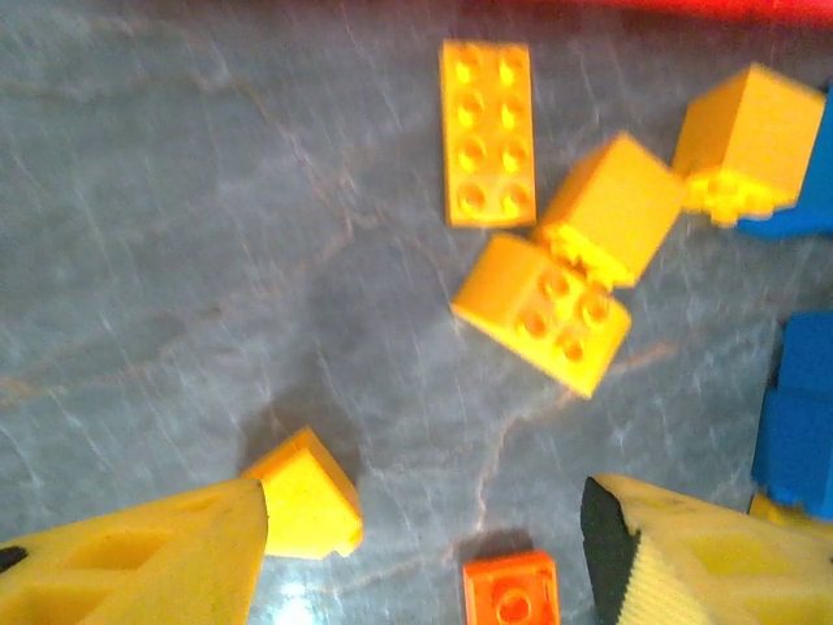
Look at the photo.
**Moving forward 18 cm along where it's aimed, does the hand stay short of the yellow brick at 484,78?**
nope

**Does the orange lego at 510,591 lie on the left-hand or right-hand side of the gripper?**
right

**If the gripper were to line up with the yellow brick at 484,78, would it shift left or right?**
right

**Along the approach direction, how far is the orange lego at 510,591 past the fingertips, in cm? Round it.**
approximately 5 cm

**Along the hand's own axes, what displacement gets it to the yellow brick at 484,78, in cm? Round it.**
right 2 cm, then up 7 cm, then forward 13 cm

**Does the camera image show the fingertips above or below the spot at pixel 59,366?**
below

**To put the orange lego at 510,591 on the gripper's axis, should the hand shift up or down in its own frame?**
down

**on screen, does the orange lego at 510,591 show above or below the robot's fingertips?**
below

